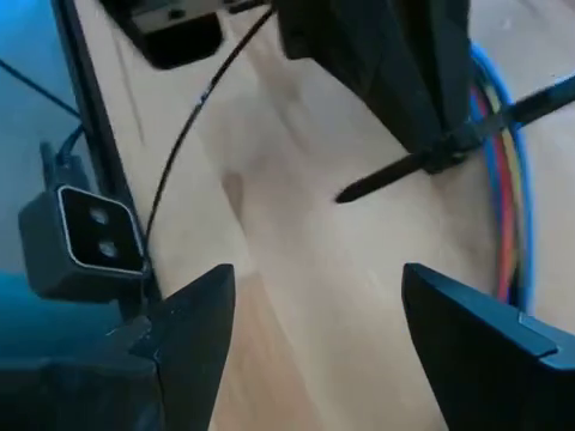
point (x=328, y=121) camera distance (meters) = 0.19
point (x=135, y=291) camera distance (meters) = 0.19
point (x=369, y=19) camera distance (meters) = 0.11
point (x=308, y=408) camera distance (meters) = 0.16
point (x=191, y=287) camera distance (meters) = 0.09
point (x=361, y=413) camera distance (meters) = 0.15
point (x=205, y=374) z distance from camera (meters) = 0.08
